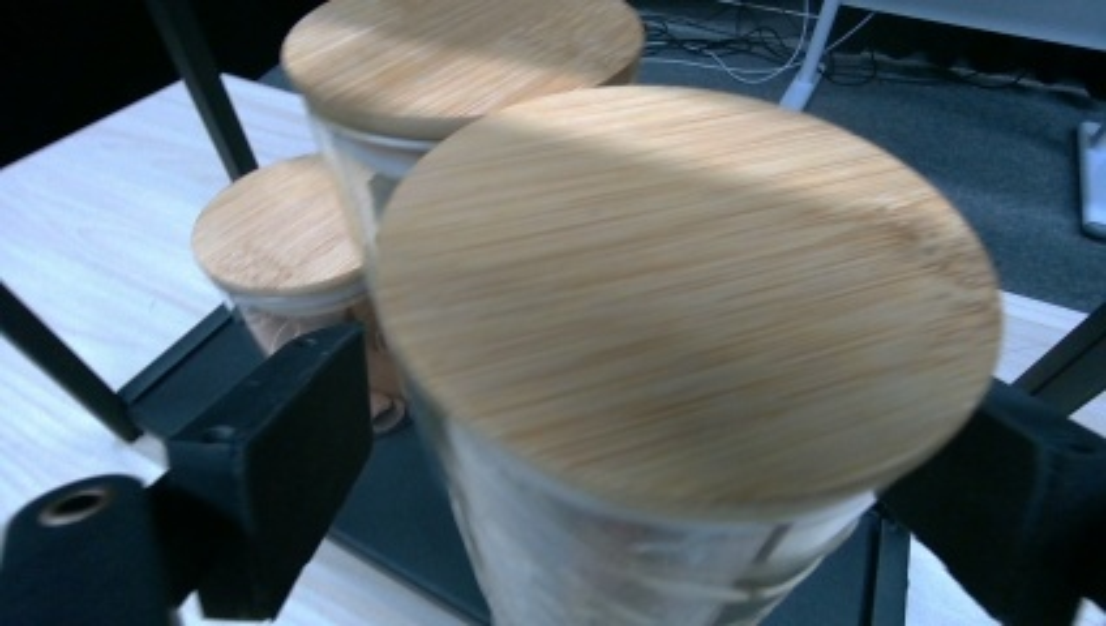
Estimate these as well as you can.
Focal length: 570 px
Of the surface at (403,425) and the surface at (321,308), the surface at (321,308) is higher.
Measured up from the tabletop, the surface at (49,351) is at six centimetres.
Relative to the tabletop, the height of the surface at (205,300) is zero centimetres.
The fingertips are thirteen centimetres off the tabletop.
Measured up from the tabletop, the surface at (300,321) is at nine centimetres.
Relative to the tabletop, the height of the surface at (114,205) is zero centimetres.
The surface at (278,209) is eleven centimetres above the tabletop.
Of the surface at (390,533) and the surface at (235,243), the surface at (235,243) is higher.
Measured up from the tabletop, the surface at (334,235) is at eleven centimetres.
